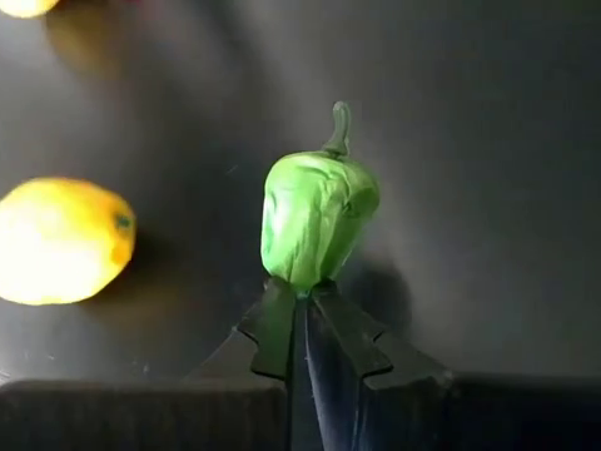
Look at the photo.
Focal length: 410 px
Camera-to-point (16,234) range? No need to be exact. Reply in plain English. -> Its depth is about 0.15 m.
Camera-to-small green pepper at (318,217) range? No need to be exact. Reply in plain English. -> Its depth is about 0.10 m.
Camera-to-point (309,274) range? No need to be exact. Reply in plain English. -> Its depth is about 0.10 m.
